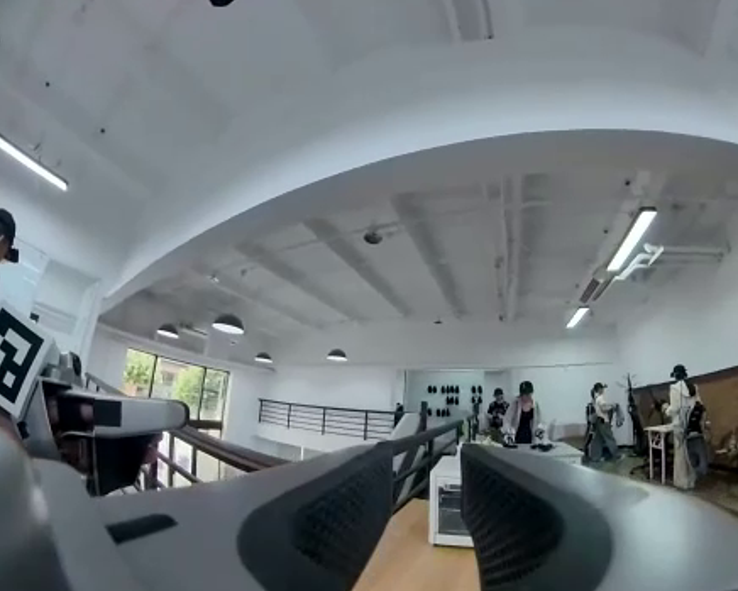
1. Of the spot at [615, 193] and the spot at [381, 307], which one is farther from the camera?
spot at [381, 307]
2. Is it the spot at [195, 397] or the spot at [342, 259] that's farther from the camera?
spot at [195, 397]
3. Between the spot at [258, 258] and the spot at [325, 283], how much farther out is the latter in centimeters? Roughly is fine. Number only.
131
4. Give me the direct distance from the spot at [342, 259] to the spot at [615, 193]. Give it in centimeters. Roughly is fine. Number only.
431
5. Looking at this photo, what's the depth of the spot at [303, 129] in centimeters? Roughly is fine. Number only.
163
